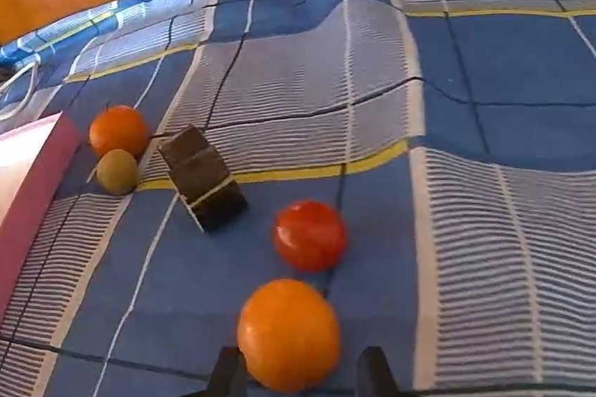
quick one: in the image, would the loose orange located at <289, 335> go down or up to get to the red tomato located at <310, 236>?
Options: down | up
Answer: up
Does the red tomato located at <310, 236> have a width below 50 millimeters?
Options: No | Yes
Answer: Yes
